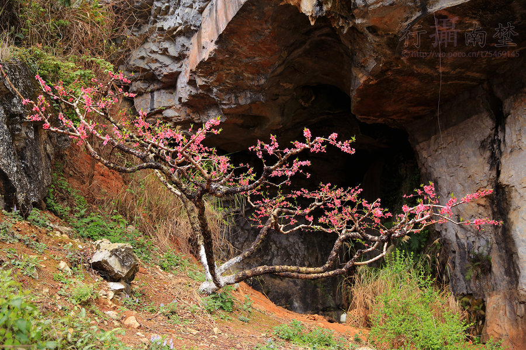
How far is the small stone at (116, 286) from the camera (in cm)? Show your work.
Opposite edges: (107, 286), (125, 286)
Physical span: about 15.7 cm
Span in pixels = 125 - 107 = 18 px
Focal length: about 360 px
Distance = focal length * physical span / span in pixels = 360 * 15.7 / 18 = 314.0 cm
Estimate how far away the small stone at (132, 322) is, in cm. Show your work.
Opposite edges: (122, 323), (139, 323)
Physical span: about 12.5 cm
Span in pixels = 139 - 122 = 17 px
Distance = focal length * physical span / span in pixels = 360 * 12.5 / 17 = 264.7 cm
